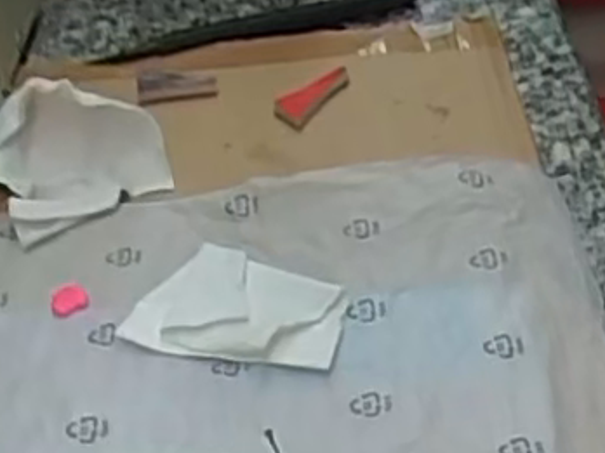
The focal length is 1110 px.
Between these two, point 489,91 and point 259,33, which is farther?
point 259,33

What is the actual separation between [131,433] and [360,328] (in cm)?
7.6

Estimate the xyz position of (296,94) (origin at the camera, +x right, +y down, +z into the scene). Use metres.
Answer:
(-0.002, -0.054, 0.455)

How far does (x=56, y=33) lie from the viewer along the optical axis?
54.9 centimetres

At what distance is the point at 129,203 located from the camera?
16.18 inches

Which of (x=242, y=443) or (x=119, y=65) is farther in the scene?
(x=119, y=65)

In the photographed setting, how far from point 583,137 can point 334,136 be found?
9.9cm

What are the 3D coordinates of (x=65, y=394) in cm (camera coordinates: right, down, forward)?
(-7.2, 5.1, 34.1)

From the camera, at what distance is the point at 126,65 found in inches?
19.66

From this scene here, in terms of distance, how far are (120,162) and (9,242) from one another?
0.162ft

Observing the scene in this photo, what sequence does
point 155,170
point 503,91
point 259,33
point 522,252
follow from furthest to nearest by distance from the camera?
point 259,33 → point 503,91 → point 155,170 → point 522,252

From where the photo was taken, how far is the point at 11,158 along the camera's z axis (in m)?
0.416

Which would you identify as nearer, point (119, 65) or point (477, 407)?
point (477, 407)

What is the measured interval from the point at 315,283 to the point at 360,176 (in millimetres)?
52

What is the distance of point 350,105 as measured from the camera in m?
0.451

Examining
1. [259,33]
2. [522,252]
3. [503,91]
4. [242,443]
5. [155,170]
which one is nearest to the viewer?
[242,443]

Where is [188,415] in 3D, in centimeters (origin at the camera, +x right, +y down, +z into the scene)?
(-3.4, 5.6, 33.0)

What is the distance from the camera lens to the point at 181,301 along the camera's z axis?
36.0 centimetres

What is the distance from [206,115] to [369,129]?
2.71 inches

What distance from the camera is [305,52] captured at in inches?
19.28

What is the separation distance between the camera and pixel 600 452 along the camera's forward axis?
30.7 cm

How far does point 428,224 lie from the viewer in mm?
380
